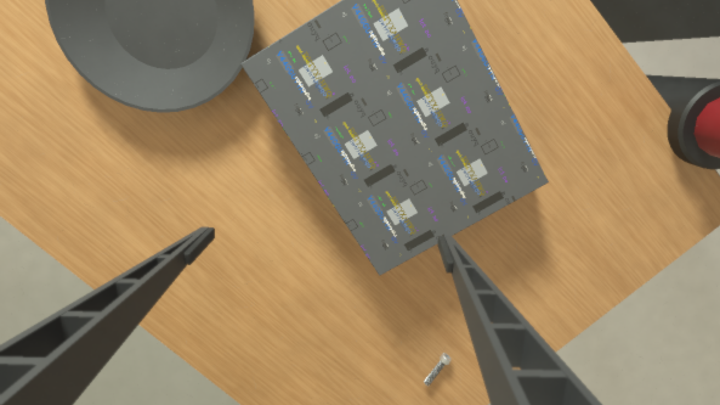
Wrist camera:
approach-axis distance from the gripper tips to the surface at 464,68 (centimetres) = 23.3
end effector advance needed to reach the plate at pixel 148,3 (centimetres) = 27.4
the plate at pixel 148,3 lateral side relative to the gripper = left
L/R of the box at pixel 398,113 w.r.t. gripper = right
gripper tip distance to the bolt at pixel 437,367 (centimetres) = 39.8
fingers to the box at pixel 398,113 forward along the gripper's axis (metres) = 0.232
